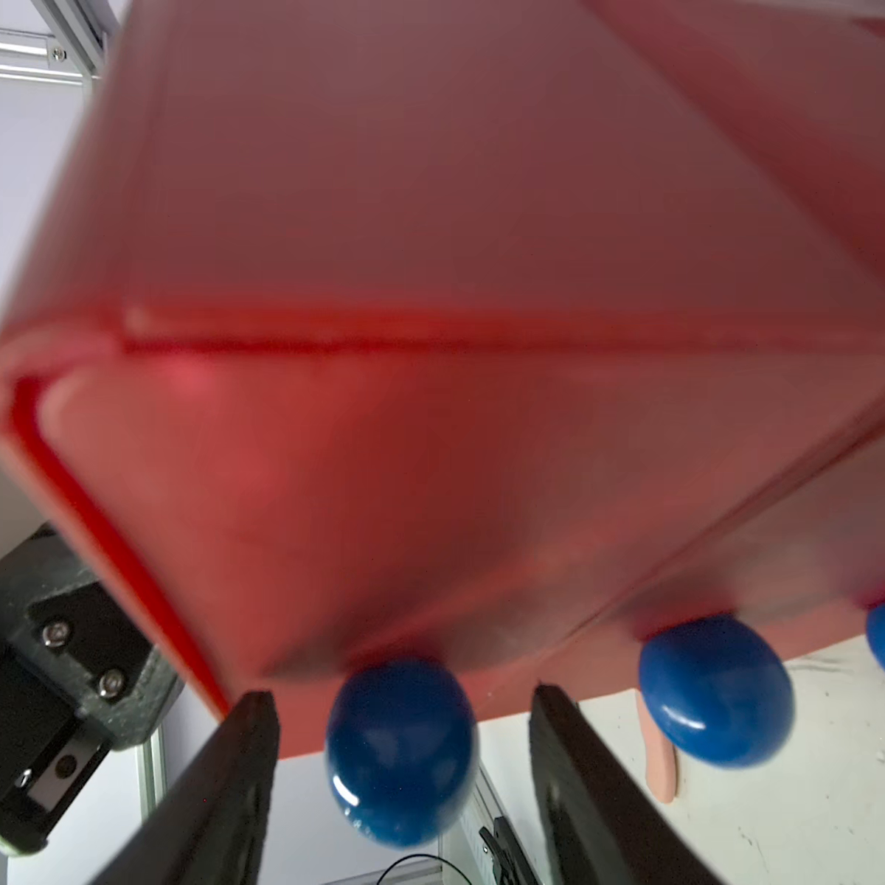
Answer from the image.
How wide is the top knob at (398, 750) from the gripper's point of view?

2.8 cm.

